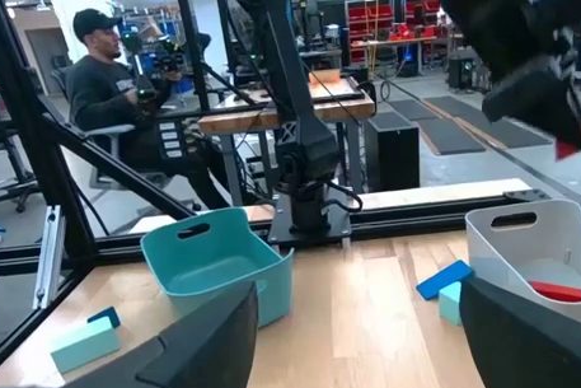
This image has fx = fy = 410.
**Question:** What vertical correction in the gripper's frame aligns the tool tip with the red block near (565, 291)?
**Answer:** You'd move 15.9cm down.

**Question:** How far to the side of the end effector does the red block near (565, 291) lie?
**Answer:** From here, 23.7cm to the right.

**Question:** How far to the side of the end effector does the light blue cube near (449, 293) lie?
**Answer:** From here, 11.8cm to the right.

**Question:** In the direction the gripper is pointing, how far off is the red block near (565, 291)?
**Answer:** Roughly 28.0cm.

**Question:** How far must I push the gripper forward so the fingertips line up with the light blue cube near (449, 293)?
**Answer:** Approximately 28.8cm.

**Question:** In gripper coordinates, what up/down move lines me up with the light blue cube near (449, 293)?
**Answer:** The gripper should go 16.5cm down.

